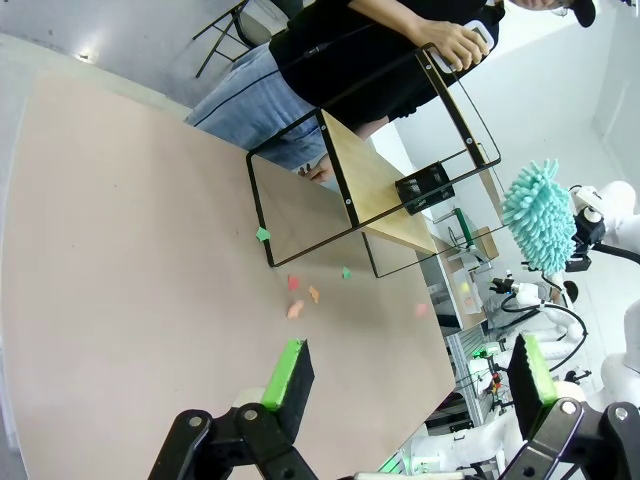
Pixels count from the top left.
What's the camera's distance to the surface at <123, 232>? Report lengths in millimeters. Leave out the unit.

355

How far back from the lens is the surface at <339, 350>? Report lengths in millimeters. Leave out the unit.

636

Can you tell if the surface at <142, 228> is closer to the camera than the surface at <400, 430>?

Yep.

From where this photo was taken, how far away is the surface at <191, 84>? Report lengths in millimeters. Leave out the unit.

1827

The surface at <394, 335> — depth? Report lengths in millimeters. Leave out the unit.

869

